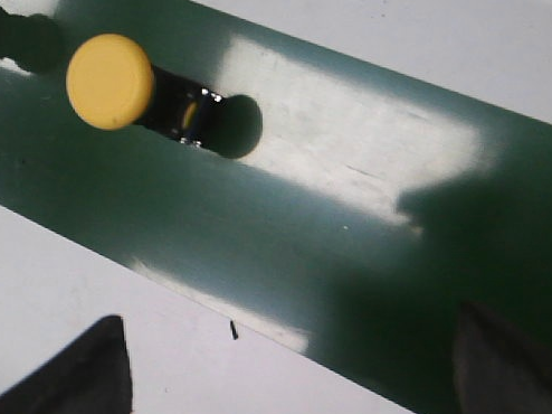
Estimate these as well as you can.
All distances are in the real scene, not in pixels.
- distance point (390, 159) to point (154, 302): 8 inches
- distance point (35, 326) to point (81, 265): 2 inches
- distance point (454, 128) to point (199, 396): 10 inches
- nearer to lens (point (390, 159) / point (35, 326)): point (390, 159)
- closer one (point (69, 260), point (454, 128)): point (454, 128)
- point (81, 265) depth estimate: 16 inches
